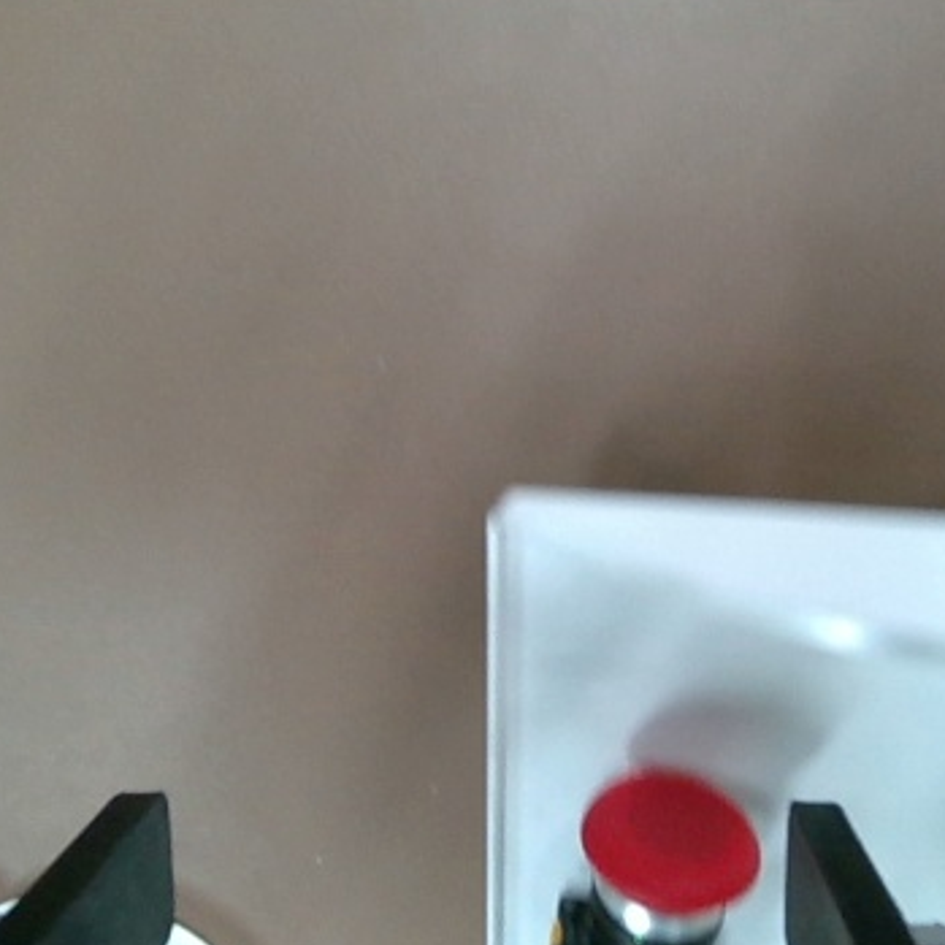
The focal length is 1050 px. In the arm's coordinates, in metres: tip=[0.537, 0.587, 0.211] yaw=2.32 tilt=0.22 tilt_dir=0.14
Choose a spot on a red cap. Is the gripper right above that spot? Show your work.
Red cap: pixel (667, 840)
Going straight down, the gripper lands at: (540, 638)
Error right in the picture ~ 0.028 m
Error up in the picture ~ -0.041 m
Picture right, in the arm's axes = (cos(yaw), sin(yaw)) = (cos(2.32), sin(2.32)) = (-0.681, 0.732)
Picture up, in the arm's axes = (-sin(yaw), cos(yaw)) = (-0.732, -0.681)
Move = error right * picture right + error up * picture up = 0.028 * (-0.681, 0.732) + (-0.041) * (-0.732, -0.681) = (0.011, 0.048) m
Goal = tip + move = (0.537, 0.587) + (0.011, 0.048) = (0.548, 0.635) m
Length of the move = sqrt(0.011**2 + 0.048**2) = 0.049 m
Lined up (within 0.02 m)? 0.049 >= 0.02, so no
